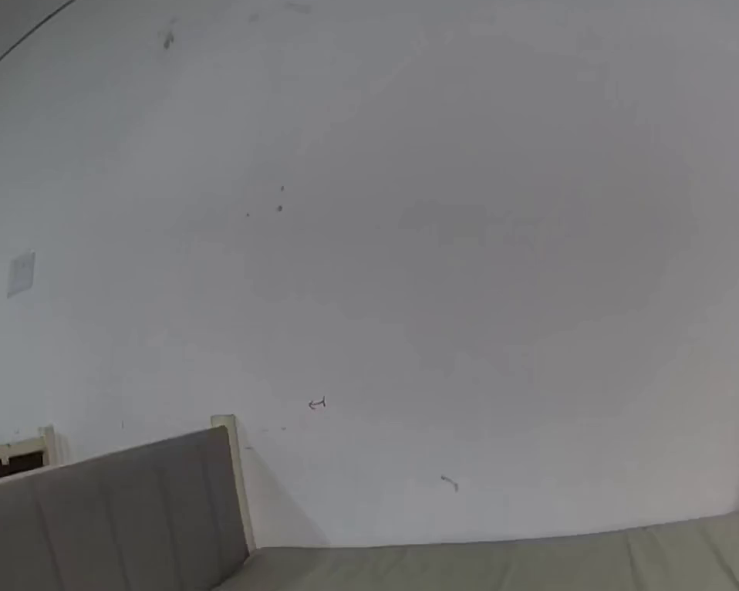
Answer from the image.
Q: Looking at this photo, what's the depth of the spot at pixel <226, 211>? Roughly is fine.
A: About 128 cm
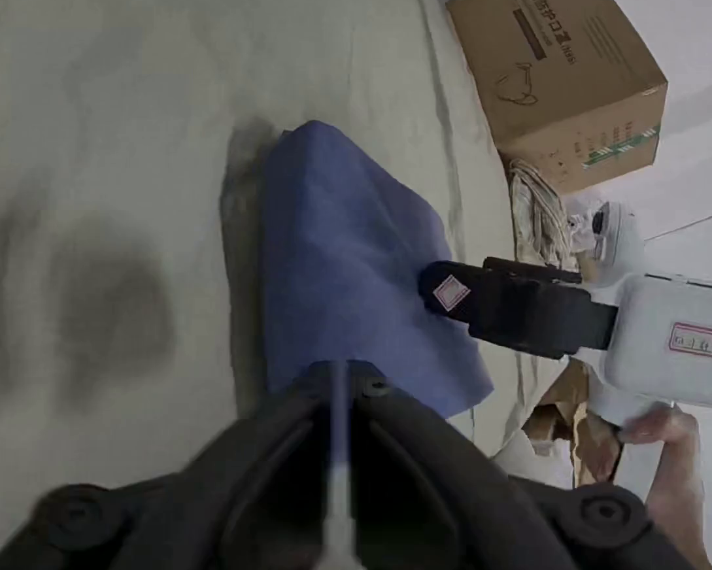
Q: Looking at this photo, what's the depth of the spot at pixel <566, 429>? Roughly is fine.
A: About 127 cm
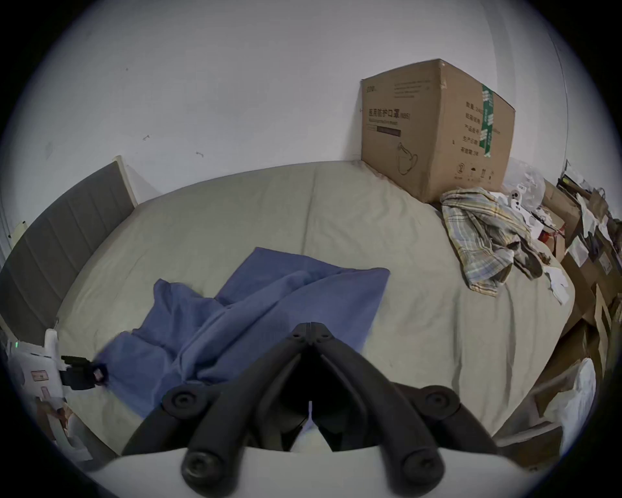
Q: Looking at this photo, what's the depth of the spot at pixel <382, 133>? Roughly is fine.
A: About 69 cm
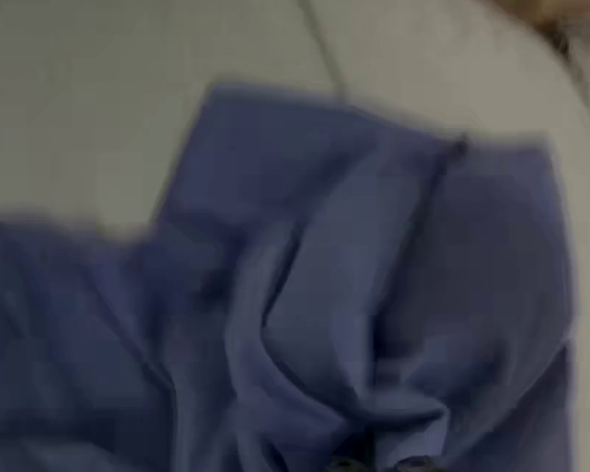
Q: Looking at this photo, what's the depth of the spot at pixel <96, 254>? Roughly is fine.
A: About 20 cm
